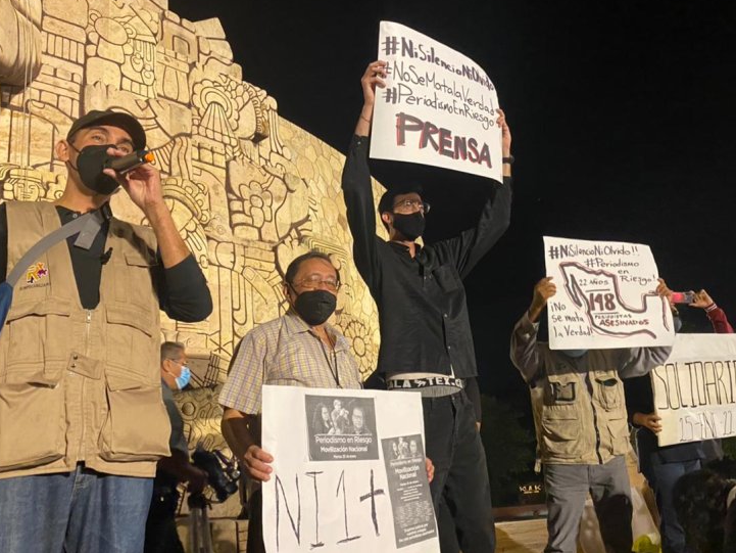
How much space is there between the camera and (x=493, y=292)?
1865 centimetres

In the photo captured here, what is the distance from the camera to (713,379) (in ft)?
15.0

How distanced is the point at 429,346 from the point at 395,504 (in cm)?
65

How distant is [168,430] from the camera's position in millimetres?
1931

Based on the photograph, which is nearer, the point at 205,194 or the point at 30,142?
the point at 30,142

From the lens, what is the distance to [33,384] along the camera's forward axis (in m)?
1.73

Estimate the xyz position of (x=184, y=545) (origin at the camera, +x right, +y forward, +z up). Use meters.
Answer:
(-1.14, 4.72, -1.67)

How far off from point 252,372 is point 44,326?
1008mm

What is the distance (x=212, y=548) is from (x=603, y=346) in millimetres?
2813

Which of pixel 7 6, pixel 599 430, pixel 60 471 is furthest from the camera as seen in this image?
pixel 7 6

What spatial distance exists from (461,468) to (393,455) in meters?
0.42

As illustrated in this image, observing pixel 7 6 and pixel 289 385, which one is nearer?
pixel 289 385

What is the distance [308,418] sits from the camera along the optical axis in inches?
93.3

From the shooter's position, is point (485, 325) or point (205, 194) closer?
point (205, 194)

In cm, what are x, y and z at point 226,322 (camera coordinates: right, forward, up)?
(-161, 857, -52)

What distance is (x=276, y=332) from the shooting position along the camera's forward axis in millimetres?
2762

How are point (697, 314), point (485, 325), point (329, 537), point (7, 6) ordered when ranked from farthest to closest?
1. point (485, 325)
2. point (697, 314)
3. point (7, 6)
4. point (329, 537)

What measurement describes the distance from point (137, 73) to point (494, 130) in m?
5.55

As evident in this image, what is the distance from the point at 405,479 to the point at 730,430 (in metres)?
2.77

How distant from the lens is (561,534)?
3577mm

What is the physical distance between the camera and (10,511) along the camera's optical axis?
1657 millimetres

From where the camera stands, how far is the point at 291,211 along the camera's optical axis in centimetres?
1036

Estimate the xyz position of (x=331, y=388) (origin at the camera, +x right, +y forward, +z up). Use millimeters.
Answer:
(-121, 2489, -370)
